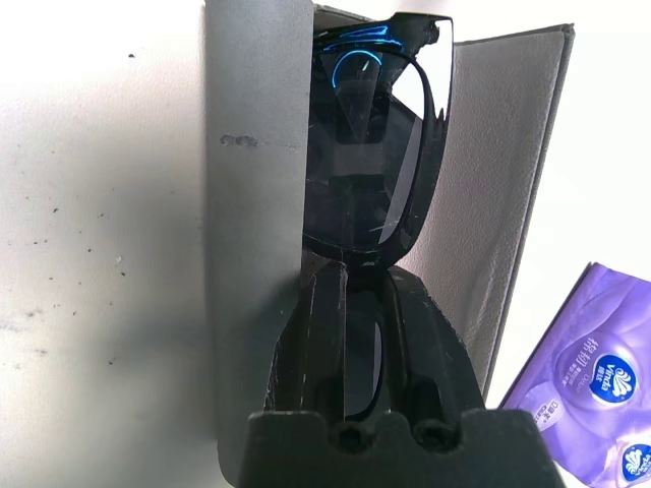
Q: How far does the camera sit from the sunglasses at pixel [376, 163]?
A. 0.242 m
B. 0.114 m
A: B
Q: I'd like the distance from the camera to the spot at [329, 77].
A. 0.187 m
B. 0.107 m
A: B
Q: I'd like to know how much farther the spot at [612, 292] is than the spot at [51, 186] from where the camera is.
A. 0.138 m
B. 0.205 m
C. 0.093 m
D. 0.304 m
A: A
Q: Identify the one closer to the camera: the spot at [604, 283] or the spot at [117, 307].
A. the spot at [604, 283]
B. the spot at [117, 307]
A: B
Q: distance the spot at [604, 283] and the sunglasses at pixel [376, 163]
A. 0.087 m
B. 0.211 m
C. 0.135 m
A: B
